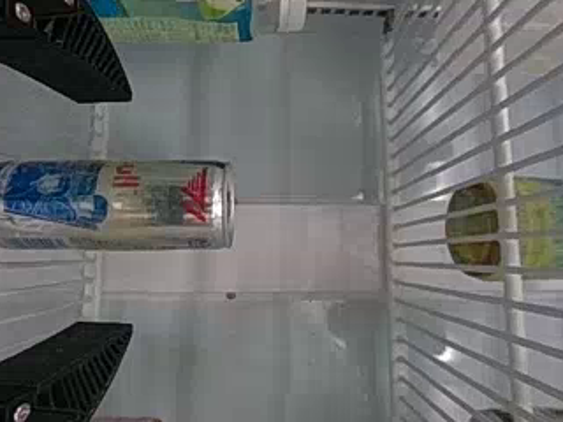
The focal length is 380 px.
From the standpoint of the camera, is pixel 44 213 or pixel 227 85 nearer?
pixel 44 213

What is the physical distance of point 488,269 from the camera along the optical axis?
0.688 ft

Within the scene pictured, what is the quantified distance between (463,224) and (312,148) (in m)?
0.181

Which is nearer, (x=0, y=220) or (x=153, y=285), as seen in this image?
(x=0, y=220)

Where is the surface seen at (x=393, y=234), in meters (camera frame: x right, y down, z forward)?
(0.103, 0.022, 0.356)

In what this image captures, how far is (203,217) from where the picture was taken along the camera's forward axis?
0.673 feet

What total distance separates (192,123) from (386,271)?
0.779 feet

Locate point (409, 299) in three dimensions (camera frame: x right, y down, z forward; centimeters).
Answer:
(11.7, 8.2, 35.4)

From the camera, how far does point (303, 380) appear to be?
14.36 inches

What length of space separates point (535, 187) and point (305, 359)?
0.821 feet

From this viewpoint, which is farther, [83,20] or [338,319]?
[338,319]

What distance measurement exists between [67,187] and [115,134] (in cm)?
19.1

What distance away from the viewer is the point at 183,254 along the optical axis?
0.357 m

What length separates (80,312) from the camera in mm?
335

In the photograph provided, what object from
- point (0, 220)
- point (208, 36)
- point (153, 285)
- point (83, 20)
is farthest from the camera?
point (153, 285)

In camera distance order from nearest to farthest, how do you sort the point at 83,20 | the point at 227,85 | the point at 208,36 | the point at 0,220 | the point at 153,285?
the point at 83,20, the point at 0,220, the point at 208,36, the point at 153,285, the point at 227,85

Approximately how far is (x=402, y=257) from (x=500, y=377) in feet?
0.526

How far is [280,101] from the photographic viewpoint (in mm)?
388

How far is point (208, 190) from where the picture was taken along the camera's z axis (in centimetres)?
20.5

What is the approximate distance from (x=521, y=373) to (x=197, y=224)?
0.177 metres

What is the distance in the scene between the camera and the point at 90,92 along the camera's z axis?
17.1cm

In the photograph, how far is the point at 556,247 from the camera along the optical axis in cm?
19.8

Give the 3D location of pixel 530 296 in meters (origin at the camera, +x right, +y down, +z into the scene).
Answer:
(0.252, 0.087, 0.390)
